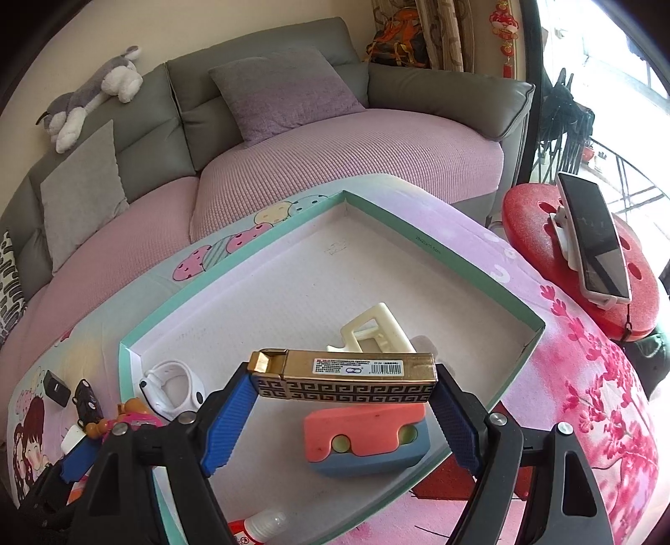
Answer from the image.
Compute the depth of point (195, 316) in camera coordinates. Round it. Answer in a sentence.

In this image, the depth of point (195, 316) is roughly 23 cm.

Point (200, 260) to point (387, 94), how far? Round it. Answer in a sentence.

The segment joining point (200, 260) and point (387, 94) has a length of 91 cm.

Tell me the distance from the camera to point (339, 291). Round it. Answer in a sentence.

Point (339, 291) lies at roughly 22 cm from the camera.

how far point (289, 512) from point (458, 231)
Round it. Answer in a sentence.

From point (289, 512) to point (458, 231) it is 29 cm.

What's the length of the vector from point (195, 316) to point (547, 199)? Round it. Answer in a sentence.

The distance separating point (195, 316) and point (547, 199) is roughly 50 cm.

distance camera point (200, 260)
Round it. Answer in a sentence.

The distance between the camera and point (200, 260) comes out to 29 cm.

Give the depth of point (289, 512) relative to the camera. Round it. Answer in a sentence.

Along the camera's viewing axis, point (289, 512) is 12 cm out.

